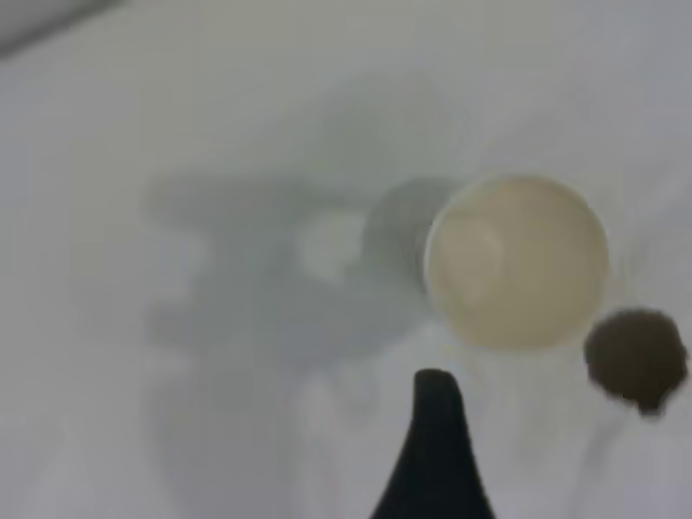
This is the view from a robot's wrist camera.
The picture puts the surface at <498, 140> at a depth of 43 cm.
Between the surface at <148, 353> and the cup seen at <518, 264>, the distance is 24 cm.
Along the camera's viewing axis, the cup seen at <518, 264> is 41 cm out.
